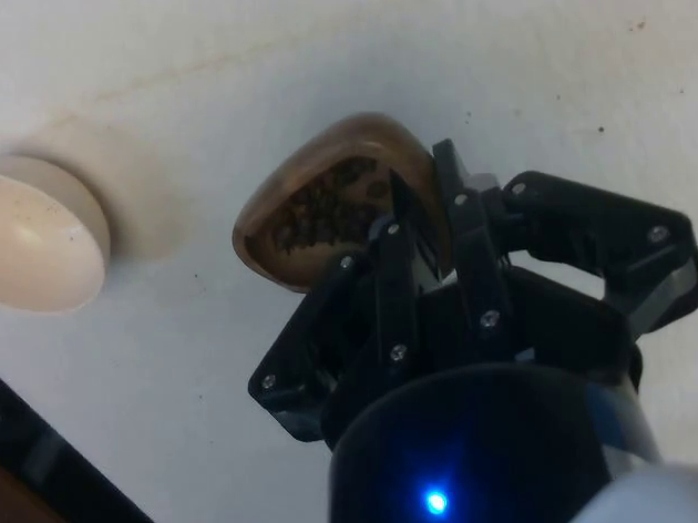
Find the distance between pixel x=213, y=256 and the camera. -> 0.496 m
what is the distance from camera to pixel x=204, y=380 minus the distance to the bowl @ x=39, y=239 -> 0.092 m
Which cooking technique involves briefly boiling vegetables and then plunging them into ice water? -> Blanching
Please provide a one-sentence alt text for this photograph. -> A black robotic gripper holds the edge of a brown container on a pale surface.
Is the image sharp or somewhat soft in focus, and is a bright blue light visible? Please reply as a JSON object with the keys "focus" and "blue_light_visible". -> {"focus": "somewhat soft", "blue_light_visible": true}
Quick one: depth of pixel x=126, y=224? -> 0.491 m
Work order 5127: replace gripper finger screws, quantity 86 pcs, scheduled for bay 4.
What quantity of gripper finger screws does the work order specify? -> 86 pcs
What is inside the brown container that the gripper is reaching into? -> Small dark brown pieces
